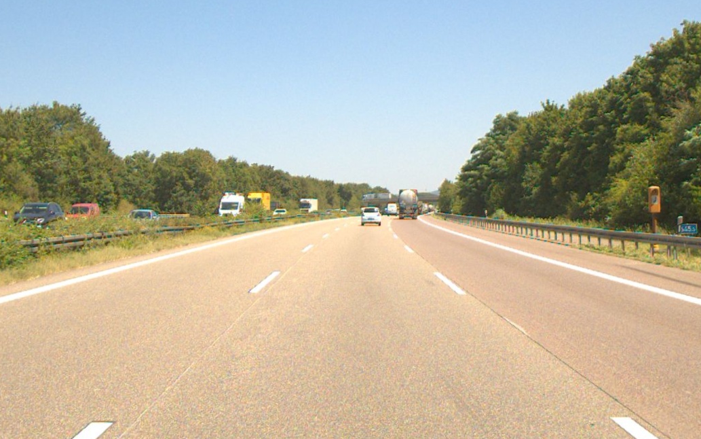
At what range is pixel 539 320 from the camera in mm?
14984

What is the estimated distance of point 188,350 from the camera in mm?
11681

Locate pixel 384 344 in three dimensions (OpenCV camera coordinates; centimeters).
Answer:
(38, 132, 1219)

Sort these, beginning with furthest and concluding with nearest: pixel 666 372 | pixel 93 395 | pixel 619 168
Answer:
pixel 619 168 > pixel 666 372 > pixel 93 395

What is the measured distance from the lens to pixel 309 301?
59.0 ft

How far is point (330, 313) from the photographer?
15.9 m

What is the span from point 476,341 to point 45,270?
46.9ft

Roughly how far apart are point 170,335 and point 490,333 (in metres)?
3.87

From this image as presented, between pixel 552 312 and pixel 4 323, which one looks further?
pixel 552 312

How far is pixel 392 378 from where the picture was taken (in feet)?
32.2

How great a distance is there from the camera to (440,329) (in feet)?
45.8

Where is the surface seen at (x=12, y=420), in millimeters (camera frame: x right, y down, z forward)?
(-2374, 1346, 7780)

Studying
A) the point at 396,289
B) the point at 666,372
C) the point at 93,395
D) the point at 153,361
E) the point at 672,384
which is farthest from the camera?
the point at 396,289

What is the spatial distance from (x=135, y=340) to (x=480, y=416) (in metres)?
5.74

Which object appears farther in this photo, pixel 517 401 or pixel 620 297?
pixel 620 297

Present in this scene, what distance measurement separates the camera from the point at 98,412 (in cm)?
822

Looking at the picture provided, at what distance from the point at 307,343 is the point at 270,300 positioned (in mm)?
5657

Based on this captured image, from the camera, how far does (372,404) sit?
28.3 feet

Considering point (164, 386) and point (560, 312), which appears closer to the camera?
point (164, 386)

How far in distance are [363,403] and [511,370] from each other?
234cm

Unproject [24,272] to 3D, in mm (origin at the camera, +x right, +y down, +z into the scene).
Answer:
(-6884, 1072, 23309)

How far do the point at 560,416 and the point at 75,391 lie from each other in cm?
395

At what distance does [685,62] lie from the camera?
226ft
